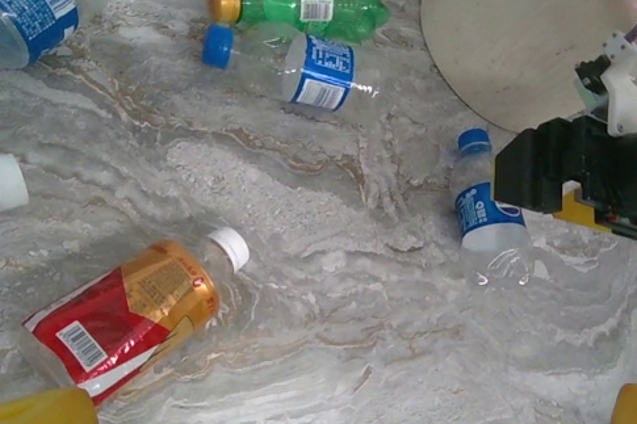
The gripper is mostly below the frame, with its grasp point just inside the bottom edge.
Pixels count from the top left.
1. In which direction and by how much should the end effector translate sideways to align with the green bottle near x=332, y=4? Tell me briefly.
About 15 mm left.
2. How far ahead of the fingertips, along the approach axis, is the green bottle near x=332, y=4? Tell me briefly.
Still 394 mm.
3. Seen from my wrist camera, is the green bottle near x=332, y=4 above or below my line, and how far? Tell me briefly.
Should be 51 mm up.
